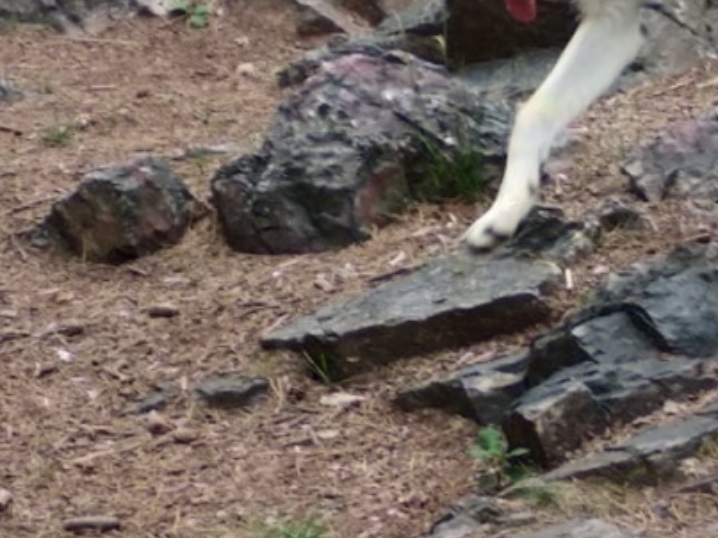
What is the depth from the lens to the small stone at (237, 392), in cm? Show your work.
Edge pixels: (195, 391), (269, 391)
Real size across the line of sight ≈ 21.5 cm
Size in pixels = 269 - 195 = 74 px
Focal length ≈ 2090 px
Distance from the camera = focal length * real size / size in pixels = 2090 * 21.5 / 74 = 607.2 cm
